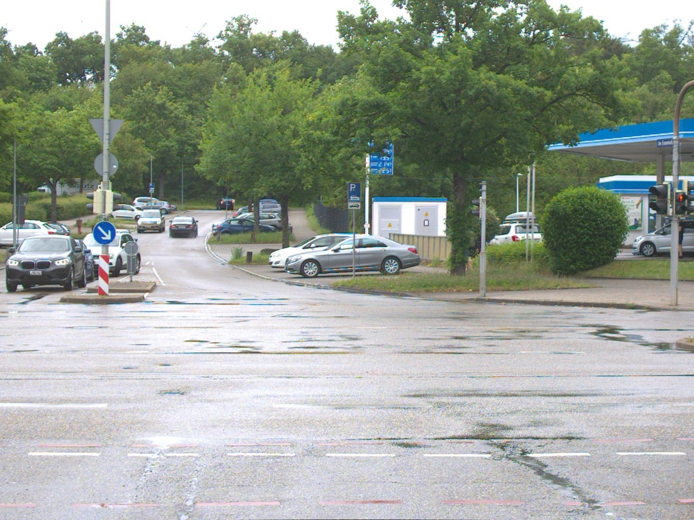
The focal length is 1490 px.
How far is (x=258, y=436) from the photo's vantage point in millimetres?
11840

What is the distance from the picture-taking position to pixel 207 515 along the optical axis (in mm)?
8319

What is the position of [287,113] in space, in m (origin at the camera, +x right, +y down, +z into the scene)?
(-2.77, -6.80, 69.22)

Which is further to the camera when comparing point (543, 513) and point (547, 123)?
point (547, 123)

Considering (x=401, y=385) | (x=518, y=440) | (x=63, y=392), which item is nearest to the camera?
(x=518, y=440)

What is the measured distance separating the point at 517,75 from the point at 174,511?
35.8 m

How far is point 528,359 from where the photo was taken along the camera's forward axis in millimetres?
19785

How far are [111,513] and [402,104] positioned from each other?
34.5m

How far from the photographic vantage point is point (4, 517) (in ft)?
26.6

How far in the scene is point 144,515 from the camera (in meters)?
8.24

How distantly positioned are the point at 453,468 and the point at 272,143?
189ft

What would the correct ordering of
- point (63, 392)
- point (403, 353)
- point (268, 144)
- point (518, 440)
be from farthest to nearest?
point (268, 144) > point (403, 353) > point (63, 392) > point (518, 440)

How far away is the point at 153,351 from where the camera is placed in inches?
806

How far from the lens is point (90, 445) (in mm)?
11052

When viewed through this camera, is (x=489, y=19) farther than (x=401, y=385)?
Yes

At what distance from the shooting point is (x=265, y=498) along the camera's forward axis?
8.90 meters

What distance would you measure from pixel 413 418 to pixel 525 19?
31253 mm

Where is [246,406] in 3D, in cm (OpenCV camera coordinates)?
(-93, 135, 1376)

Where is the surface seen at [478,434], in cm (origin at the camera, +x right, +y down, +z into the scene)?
(107, 142, 1212)

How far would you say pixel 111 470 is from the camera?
9.92 meters

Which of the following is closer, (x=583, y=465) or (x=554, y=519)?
(x=554, y=519)

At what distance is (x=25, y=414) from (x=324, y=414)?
262cm

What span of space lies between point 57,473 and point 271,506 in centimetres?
179
